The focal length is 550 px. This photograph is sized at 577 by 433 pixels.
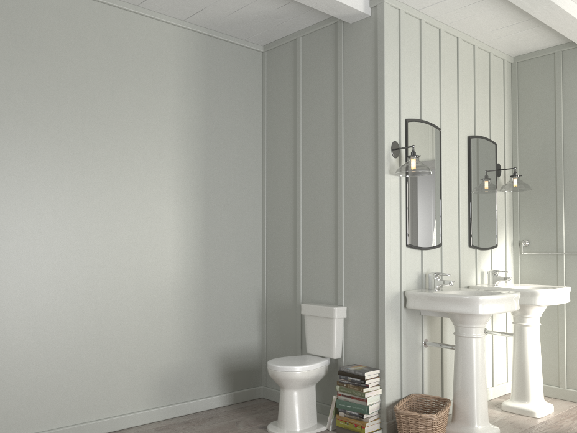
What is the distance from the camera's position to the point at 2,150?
9.93 ft

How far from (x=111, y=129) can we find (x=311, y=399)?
7.13 ft

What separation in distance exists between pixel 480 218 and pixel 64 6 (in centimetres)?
328

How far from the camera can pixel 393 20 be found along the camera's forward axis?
3.65 meters

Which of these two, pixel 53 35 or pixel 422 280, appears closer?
pixel 53 35

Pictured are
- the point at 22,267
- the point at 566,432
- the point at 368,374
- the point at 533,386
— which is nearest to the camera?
the point at 22,267

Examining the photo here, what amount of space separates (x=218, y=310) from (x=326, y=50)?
6.63 feet

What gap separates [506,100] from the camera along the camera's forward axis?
185 inches

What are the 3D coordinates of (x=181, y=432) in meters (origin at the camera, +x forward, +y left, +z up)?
(3.41, 0.68, -1.37)

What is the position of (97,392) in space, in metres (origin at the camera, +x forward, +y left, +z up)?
(3.34, 1.19, -1.10)

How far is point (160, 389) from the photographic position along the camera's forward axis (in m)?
3.65

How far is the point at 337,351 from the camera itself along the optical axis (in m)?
3.63

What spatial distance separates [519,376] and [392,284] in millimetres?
1314

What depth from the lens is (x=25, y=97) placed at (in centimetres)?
313

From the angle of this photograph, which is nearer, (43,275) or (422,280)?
(43,275)

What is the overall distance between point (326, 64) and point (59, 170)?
195 centimetres

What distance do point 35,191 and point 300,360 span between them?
6.41ft

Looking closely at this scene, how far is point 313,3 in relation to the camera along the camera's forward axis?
11.4 feet

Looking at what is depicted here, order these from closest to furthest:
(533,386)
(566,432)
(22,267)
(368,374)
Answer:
(22,267), (368,374), (566,432), (533,386)

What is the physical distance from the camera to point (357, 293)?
3640 millimetres

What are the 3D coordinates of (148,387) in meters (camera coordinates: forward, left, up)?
(3.59, 0.94, -1.14)

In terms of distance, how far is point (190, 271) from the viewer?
3.86 m

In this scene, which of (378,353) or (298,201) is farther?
(298,201)
